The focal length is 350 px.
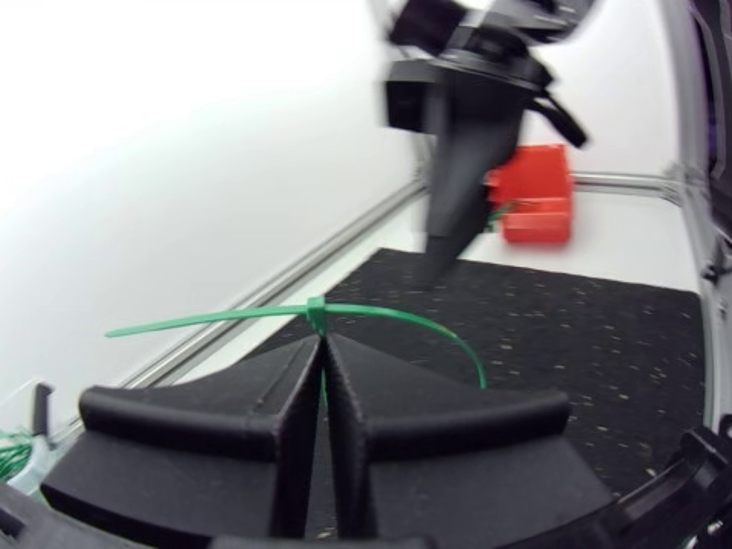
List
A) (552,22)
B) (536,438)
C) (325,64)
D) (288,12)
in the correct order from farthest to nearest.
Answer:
(325,64) → (288,12) → (552,22) → (536,438)

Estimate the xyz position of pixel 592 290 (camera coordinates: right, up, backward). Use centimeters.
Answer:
(31.2, -2.7, -40.1)

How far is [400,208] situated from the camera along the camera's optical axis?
0.882 metres

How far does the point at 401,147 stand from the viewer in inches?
35.64

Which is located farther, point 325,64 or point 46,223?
point 325,64

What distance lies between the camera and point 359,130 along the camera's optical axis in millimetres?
781

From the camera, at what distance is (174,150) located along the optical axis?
47.8 cm

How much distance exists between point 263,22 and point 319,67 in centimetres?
16.8

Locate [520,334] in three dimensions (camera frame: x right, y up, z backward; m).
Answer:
(0.189, -0.075, -0.387)

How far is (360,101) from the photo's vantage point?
30.19 inches

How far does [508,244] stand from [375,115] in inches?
18.78

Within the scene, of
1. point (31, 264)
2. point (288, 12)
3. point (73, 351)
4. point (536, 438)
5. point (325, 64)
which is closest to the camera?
point (536, 438)

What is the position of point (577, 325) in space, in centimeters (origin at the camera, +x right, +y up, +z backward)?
(26.0, -6.6, -36.4)

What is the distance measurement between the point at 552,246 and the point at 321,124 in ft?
1.729

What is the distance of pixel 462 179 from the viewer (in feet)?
0.518

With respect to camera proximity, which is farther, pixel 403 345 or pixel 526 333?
pixel 403 345

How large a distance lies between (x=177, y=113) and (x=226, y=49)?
0.162 metres

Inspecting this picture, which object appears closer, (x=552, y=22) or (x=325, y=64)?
(x=552, y=22)

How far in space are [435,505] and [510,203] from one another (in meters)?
0.627

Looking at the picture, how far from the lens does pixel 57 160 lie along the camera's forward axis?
0.334 metres

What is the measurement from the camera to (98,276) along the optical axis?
16.45 inches

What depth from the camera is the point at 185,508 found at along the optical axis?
0.026 metres

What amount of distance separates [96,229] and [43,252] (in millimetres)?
98
